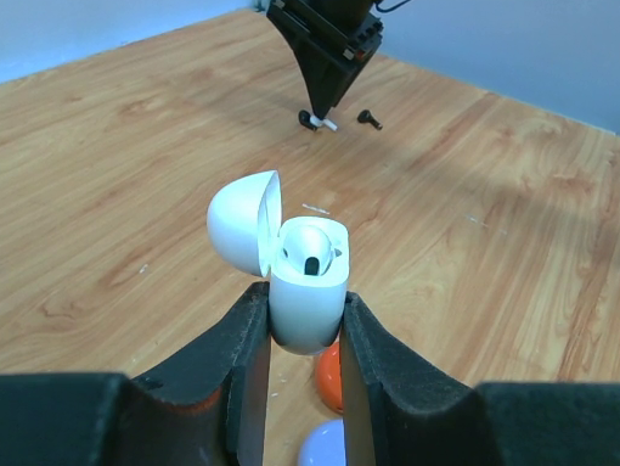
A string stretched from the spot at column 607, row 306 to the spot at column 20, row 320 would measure 43.0 cm.
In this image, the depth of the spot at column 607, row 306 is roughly 37.0 cm.
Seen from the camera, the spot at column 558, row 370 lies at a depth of 32.0 cm.
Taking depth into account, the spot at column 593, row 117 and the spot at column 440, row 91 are 24.0 cm apart.
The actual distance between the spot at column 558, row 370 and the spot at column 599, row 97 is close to 51.0 cm.
